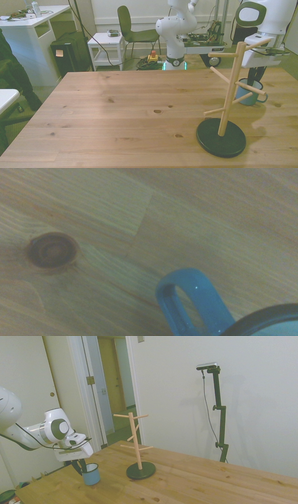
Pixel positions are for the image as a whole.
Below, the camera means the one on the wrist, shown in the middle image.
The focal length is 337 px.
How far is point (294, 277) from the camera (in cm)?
21.2
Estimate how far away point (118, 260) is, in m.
0.194
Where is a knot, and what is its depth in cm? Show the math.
Location: (53, 251)
Opposite edges: (26, 250), (77, 250)
Span in the image = 77 - 26 = 51 px
True span ≈ 2.8 cm
Distance = focal length * true span / span in the image = 337 * 2.8 / 51 = 18.5 cm
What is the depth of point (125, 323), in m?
0.190
